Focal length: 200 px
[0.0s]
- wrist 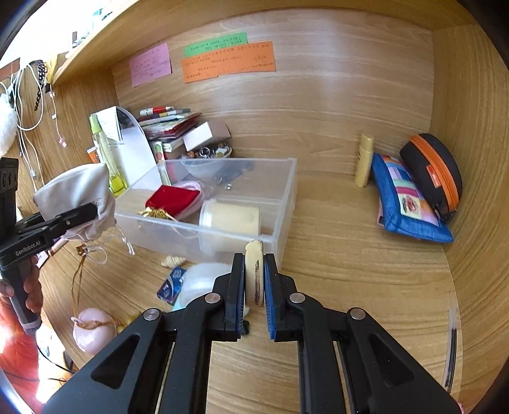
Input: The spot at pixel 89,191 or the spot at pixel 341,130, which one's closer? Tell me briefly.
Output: Going with the spot at pixel 89,191.
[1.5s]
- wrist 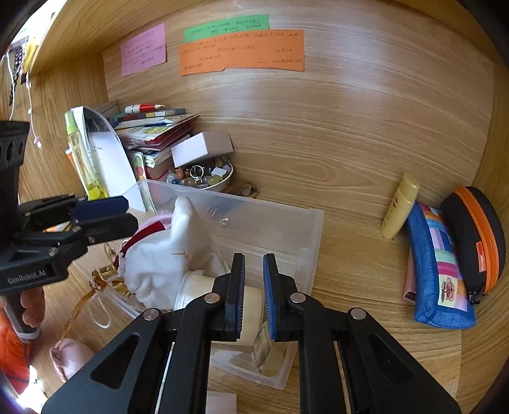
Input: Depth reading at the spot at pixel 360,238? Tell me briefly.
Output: Looks like 26.0 cm.
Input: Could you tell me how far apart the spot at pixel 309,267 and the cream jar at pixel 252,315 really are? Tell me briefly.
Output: Best guess: 5.6 cm.
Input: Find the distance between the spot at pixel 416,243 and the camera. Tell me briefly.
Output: That's 18.1 cm.
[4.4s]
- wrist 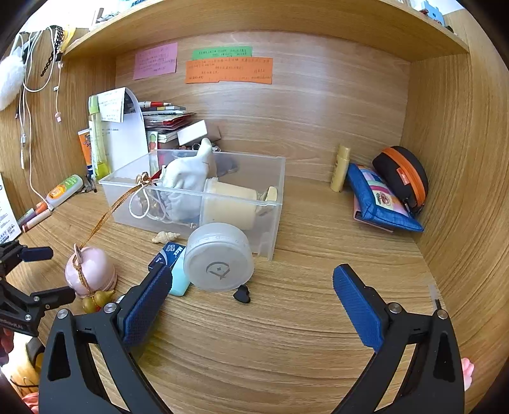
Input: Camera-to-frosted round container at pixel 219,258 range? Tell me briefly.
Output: 16.4 cm from the camera.
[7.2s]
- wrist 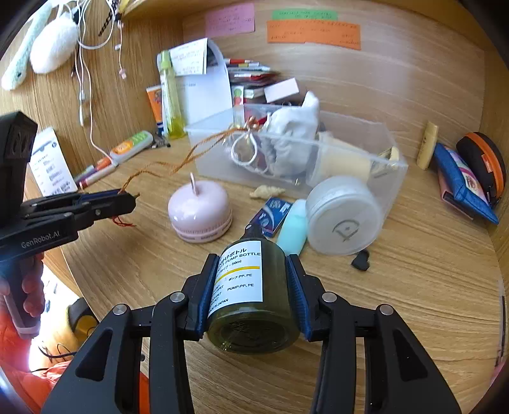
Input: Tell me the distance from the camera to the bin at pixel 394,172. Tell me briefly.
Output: Roughly 14.1 cm from the viewpoint.
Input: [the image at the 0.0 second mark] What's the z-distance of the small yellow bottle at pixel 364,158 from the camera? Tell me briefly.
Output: 29.9 cm, roughly.
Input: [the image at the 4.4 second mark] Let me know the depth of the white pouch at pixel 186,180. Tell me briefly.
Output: 23.4 cm from the camera.
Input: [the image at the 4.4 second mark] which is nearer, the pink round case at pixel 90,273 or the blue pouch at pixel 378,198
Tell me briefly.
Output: The nearer one is the pink round case.
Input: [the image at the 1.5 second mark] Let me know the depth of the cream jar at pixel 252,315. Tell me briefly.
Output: Maybe 13.3 cm.
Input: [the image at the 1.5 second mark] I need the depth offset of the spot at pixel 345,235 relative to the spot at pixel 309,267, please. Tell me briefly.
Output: The spot at pixel 345,235 is 12.7 cm farther back.
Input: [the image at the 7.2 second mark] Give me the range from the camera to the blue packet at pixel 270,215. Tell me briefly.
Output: The depth is 19.6 cm.
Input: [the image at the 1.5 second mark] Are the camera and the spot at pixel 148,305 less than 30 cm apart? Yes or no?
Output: yes
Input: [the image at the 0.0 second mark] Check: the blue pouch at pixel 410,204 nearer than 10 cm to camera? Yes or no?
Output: no
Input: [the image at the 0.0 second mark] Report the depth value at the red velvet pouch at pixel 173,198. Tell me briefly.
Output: Estimated at 29.0 cm.
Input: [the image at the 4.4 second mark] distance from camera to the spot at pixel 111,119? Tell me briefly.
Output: Somewhere near 29.6 cm.
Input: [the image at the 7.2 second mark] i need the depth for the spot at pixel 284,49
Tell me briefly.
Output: 32.3 cm, roughly.
